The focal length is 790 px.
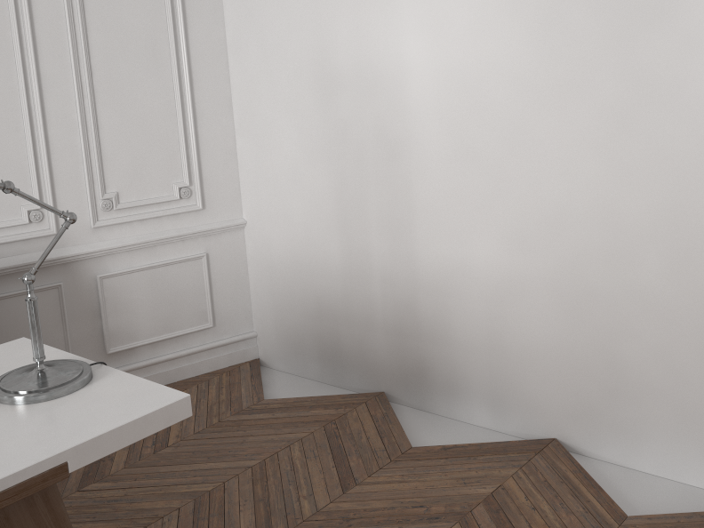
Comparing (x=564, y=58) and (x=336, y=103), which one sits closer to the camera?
(x=564, y=58)

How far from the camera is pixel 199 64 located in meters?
4.00

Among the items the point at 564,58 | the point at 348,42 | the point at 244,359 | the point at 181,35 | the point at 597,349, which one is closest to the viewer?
the point at 564,58

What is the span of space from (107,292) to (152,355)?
0.43 meters

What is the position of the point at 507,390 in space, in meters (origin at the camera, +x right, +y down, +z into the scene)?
(0.66, 0.53, 3.44)

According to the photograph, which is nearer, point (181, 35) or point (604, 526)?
point (604, 526)

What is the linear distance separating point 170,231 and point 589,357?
84.5 inches

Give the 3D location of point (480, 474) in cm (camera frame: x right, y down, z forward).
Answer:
(48, 79, 310)

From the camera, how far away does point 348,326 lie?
13.0ft

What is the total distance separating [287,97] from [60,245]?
1.32 metres

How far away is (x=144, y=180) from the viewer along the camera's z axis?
3.94 meters

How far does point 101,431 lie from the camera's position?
190 cm

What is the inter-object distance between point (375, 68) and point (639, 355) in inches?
63.5

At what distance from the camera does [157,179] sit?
3983 mm

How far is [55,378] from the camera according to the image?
217 centimetres

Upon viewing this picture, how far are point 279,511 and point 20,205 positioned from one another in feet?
6.13

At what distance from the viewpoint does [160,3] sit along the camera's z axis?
383 cm

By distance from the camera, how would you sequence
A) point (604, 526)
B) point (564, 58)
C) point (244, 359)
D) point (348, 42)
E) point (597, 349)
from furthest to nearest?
point (244, 359) → point (348, 42) → point (597, 349) → point (564, 58) → point (604, 526)

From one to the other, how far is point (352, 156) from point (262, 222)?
29.9 inches

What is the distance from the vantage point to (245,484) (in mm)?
3141

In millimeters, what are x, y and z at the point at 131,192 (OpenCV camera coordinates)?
(-1116, -360, 3914)

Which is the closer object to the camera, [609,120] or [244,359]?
[609,120]

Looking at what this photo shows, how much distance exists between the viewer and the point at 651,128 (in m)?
2.77
